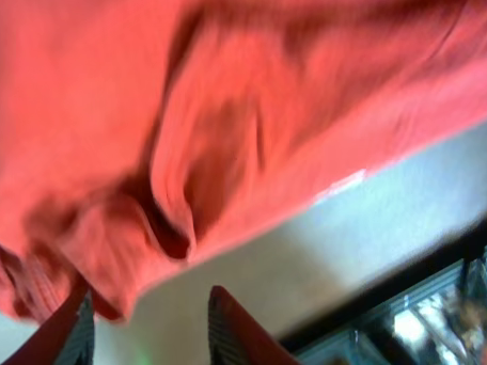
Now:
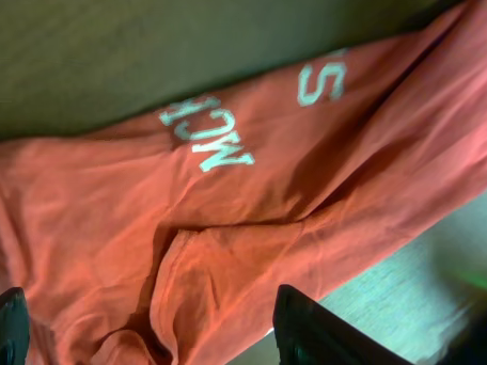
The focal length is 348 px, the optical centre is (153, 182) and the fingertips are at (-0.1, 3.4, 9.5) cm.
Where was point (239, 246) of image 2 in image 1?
[317, 56]
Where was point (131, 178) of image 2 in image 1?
out of view
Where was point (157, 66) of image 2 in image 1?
out of view
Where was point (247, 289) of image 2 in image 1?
[313, 142]
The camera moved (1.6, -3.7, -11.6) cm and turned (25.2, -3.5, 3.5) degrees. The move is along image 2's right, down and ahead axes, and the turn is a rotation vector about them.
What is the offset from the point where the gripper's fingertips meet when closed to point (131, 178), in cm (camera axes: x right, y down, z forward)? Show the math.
Match in image 1: out of view, so can't triangulate
Depth: about 23.5 cm
Right of the camera = (x - centre x) * depth / focal length = (131 - 153) * 23.5 / 348 = -1.5 cm
Down from the camera = (y - centre y) * depth / focal length = (178 - 182) * 23.5 / 348 = -0.3 cm
From the fingertips = (right, down, depth) - fingertips = (-1.5, -0.3, 23.5) - (-0.1, 3.4, 9.5) = (-1.4, -3.7, 14.0) cm
Would the fingertips close on that exact spot? no
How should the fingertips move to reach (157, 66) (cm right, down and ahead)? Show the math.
Match in image 1: out of view, so can't triangulate
Depth: about 24.4 cm
Right of the camera = (x - centre x) * depth / focal length = (157 - 153) * 24.4 / 348 = 0.3 cm
Down from the camera = (y - centre y) * depth / focal length = (66 - 182) * 24.4 / 348 = -8.1 cm
From the fingertips = (right, down, depth) - fingertips = (0.3, -8.1, 24.4) - (-0.1, 3.4, 9.5) = (0.4, -11.5, 14.9) cm
Would the fingertips close on that exact spot? no
